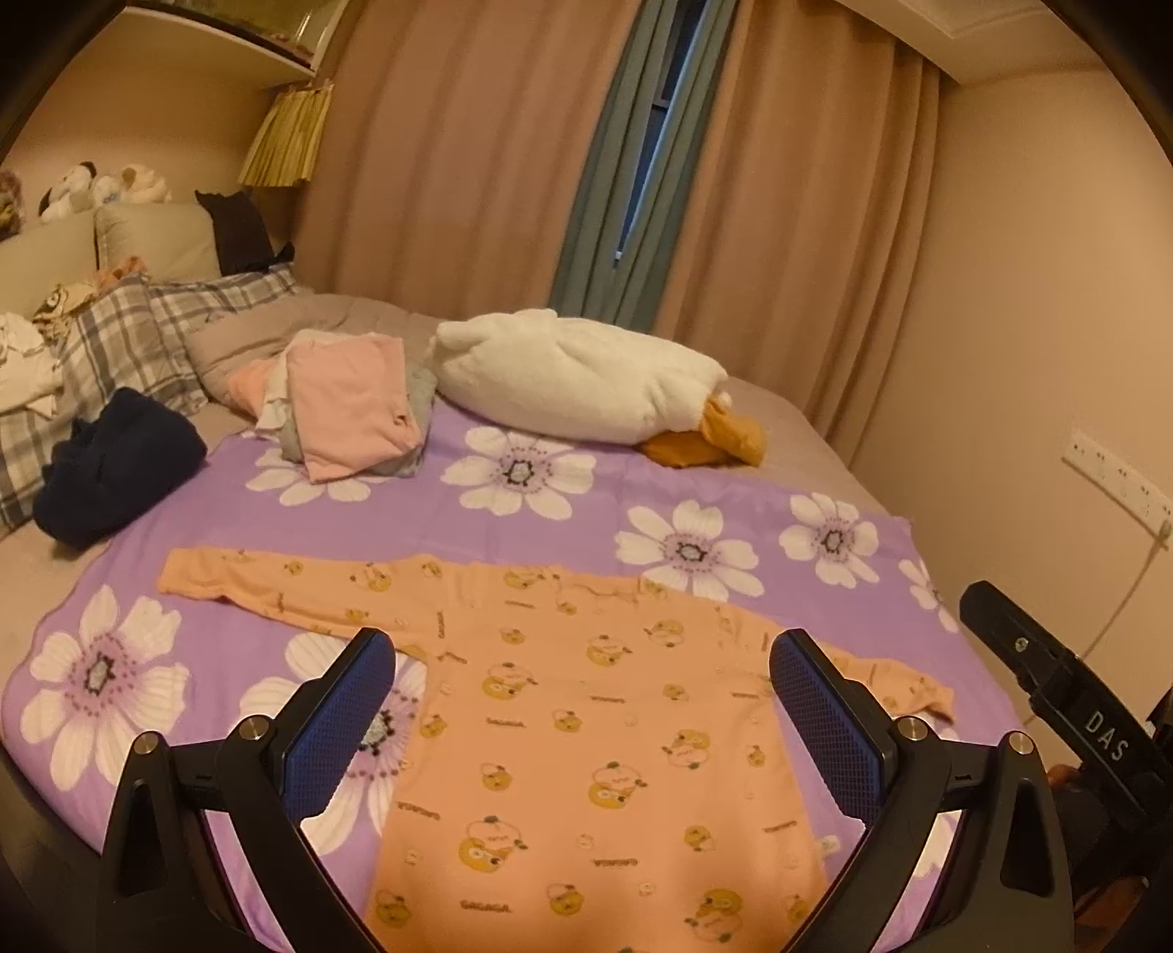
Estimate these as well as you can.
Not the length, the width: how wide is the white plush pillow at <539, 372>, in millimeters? 202 millimeters
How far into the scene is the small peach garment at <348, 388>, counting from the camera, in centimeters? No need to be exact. 63 centimeters
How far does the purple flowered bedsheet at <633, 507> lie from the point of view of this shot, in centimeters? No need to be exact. 73 centimeters
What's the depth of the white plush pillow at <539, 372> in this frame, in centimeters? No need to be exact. 70 centimeters
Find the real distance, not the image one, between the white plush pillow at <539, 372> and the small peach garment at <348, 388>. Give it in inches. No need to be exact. 12 inches
